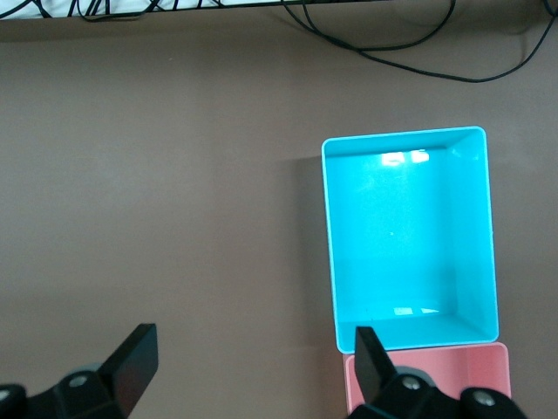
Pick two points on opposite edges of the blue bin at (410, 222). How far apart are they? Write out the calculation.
True size ≈ 25.0 cm
Edge pixels: (328, 246), (492, 233)
Apparent size = √((492 - 328)² + (246 - 233)²) = 165 px
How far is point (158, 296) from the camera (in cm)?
60.0
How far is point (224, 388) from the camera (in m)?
0.60
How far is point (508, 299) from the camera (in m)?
0.58
